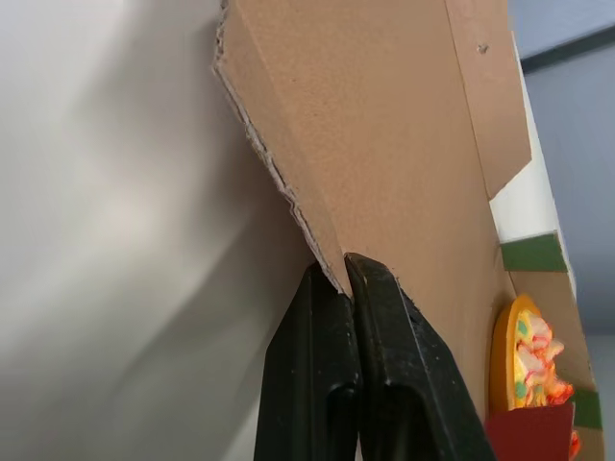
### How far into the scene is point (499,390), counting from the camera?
9.1 inches

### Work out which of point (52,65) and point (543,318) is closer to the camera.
point (52,65)

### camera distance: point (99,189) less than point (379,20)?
yes

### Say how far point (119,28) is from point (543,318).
13.8 inches

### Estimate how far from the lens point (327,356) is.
2.4 inches

